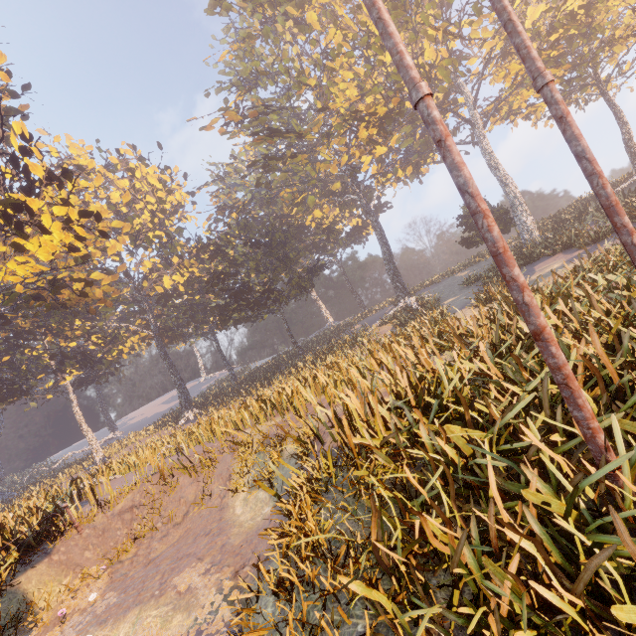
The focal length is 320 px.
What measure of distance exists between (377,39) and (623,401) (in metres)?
26.8

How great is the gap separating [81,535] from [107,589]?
223 cm

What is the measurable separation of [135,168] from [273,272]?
76.7 ft

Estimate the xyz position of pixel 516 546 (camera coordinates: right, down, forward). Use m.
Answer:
(1.65, 1.90, 2.65)

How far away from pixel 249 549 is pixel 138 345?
46.7 metres

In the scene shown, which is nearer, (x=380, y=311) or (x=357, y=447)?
(x=357, y=447)

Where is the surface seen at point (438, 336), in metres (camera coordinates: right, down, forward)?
(4.07, 0.62, 10.73)

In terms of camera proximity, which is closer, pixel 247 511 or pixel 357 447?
pixel 357 447

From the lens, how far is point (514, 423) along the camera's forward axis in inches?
162

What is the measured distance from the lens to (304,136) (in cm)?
2727

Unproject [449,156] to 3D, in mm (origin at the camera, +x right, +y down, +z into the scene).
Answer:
(1277, -1566, 3084)

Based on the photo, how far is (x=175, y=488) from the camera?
10680 mm

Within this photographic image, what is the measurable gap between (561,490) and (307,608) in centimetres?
300

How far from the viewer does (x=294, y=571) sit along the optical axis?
148 inches

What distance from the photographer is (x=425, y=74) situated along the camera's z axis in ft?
84.2

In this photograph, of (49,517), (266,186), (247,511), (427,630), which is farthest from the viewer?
(266,186)

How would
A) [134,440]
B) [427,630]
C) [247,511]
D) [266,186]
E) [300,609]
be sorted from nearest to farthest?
[427,630]
[300,609]
[247,511]
[266,186]
[134,440]

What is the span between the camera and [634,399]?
3.33 m

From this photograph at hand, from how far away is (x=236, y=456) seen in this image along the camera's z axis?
402 inches

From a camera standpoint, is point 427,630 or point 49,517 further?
point 49,517

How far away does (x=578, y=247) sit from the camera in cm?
1770

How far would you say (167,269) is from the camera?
4241cm

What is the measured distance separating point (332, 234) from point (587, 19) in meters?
29.4
